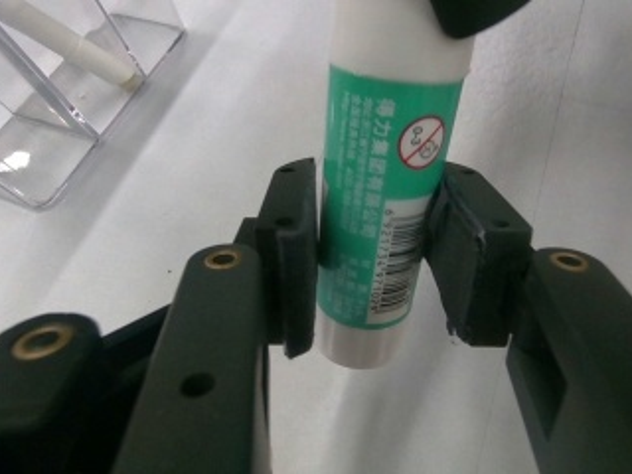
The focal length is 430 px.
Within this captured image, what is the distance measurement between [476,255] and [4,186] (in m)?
0.217

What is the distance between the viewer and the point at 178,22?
243mm

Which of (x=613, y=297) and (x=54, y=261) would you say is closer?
(x=613, y=297)

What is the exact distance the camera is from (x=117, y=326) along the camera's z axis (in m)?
0.169

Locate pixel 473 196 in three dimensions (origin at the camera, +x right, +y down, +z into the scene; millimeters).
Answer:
(30, -8, 79)

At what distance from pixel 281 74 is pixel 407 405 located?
6.55 inches

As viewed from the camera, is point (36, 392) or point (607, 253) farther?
point (607, 253)

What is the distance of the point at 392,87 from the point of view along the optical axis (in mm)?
74

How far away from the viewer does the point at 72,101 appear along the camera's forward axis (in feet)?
0.647

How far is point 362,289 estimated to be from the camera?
9.3 centimetres

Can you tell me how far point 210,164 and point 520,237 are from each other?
0.513ft

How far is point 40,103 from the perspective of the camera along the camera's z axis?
18.5 centimetres

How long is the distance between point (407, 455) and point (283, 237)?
9.7 cm

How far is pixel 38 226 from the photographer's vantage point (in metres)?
0.196

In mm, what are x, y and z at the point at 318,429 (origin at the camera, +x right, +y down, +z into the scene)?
(1, 63, 140)

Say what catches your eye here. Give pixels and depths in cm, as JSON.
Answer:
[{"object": "white glue stick", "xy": [384, 198], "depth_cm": 8.4}]

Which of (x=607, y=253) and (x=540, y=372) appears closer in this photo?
(x=540, y=372)

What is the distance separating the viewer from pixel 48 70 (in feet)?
0.590
